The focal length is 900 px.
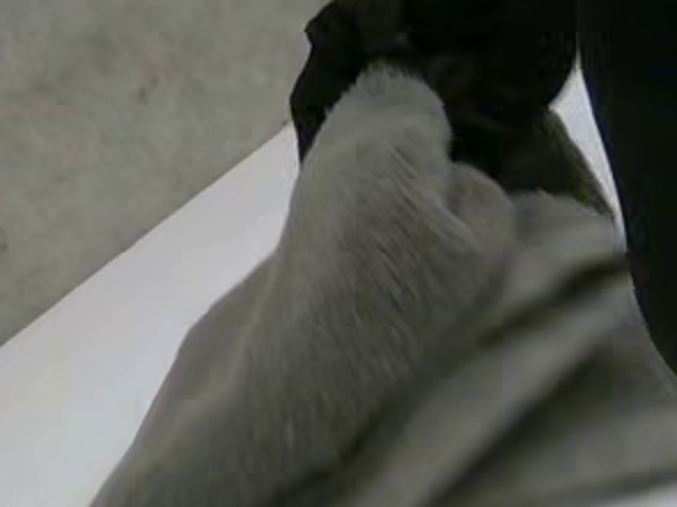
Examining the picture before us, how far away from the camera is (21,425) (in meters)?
0.54

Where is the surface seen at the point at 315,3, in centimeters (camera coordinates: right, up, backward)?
(-2.7, 26.6, -97.8)

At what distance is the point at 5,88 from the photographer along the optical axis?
72.4 centimetres

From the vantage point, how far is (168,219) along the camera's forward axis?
0.82 metres

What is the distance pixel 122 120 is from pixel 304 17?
26.0 centimetres

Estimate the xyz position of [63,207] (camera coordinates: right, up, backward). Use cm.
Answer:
(-23.8, 4.0, -75.9)

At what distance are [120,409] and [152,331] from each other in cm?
9.3

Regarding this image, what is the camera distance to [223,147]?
885 mm

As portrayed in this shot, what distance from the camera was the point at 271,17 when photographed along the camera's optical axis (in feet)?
3.06

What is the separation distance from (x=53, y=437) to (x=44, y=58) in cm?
38.0

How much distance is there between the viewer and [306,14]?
3.174 feet

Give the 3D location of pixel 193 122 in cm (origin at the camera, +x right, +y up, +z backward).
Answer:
(-13.9, 12.5, -86.1)

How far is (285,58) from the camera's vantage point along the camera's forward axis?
3.107 feet

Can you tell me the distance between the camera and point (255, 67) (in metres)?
0.92

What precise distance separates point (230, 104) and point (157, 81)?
8.8 centimetres

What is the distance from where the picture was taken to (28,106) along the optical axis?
73.9 centimetres
